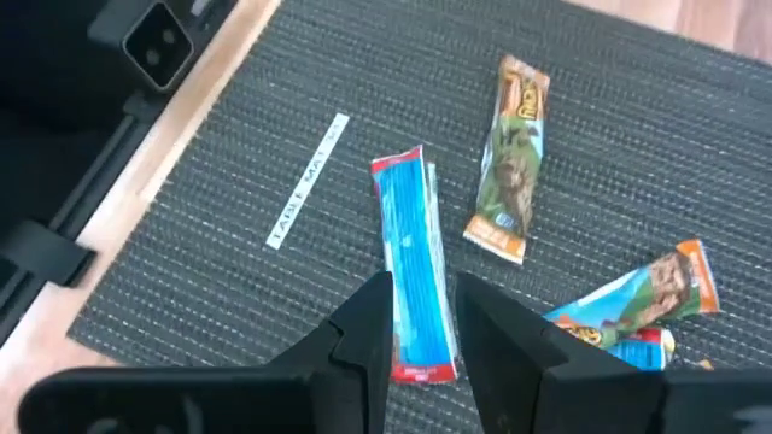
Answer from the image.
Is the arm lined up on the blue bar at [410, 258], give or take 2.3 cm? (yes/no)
no
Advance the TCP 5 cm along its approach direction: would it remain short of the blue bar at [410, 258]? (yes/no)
yes
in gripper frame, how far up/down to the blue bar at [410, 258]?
down by 4.9 cm
